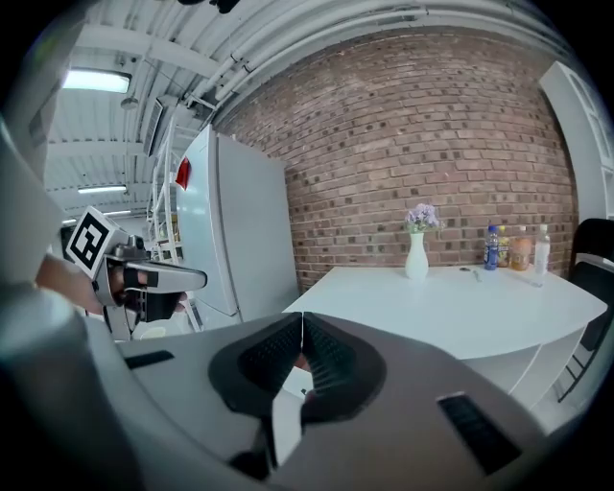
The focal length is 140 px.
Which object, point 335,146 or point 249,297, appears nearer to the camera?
point 249,297

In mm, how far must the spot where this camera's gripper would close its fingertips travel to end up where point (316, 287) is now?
572

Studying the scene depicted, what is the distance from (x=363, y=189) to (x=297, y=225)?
1.629 ft

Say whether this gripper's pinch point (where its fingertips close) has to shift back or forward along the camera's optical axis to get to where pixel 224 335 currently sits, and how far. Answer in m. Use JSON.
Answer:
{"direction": "back", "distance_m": 0.050}

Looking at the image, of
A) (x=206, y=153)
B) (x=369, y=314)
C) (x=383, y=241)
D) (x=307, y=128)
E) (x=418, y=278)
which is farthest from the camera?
(x=307, y=128)

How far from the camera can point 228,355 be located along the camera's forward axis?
0.145 feet

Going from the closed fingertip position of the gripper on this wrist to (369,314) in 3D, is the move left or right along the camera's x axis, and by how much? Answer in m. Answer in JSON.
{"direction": "right", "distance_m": 0.207}

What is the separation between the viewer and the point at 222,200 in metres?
0.550

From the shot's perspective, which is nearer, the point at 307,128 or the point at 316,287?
the point at 316,287

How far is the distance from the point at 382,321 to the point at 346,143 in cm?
92.2

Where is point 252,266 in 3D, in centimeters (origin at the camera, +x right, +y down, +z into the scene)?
(-25.7, 11.9, 68.8)

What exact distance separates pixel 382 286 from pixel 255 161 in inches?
34.93

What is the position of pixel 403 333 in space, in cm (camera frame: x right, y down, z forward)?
(24.7, 23.0, 28.9)

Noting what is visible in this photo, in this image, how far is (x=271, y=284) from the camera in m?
0.790

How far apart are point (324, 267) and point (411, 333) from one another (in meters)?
0.704

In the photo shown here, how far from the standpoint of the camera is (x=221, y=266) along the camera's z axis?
1.759 ft

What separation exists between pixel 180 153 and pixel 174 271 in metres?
1.477

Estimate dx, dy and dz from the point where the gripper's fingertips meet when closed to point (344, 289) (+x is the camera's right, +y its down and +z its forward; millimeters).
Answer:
(179, 151, 492)

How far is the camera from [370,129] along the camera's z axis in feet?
2.223

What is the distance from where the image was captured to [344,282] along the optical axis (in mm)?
663

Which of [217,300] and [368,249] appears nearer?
[217,300]

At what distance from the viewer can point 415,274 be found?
0.540m

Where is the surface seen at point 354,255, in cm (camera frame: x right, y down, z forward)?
(30.0, 8.3, 85.5)

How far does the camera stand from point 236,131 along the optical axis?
1252 mm

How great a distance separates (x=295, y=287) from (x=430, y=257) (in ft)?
2.837

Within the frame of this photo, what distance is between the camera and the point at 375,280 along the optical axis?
24.66 inches

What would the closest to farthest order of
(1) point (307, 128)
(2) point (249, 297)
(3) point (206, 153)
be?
(3) point (206, 153) < (2) point (249, 297) < (1) point (307, 128)
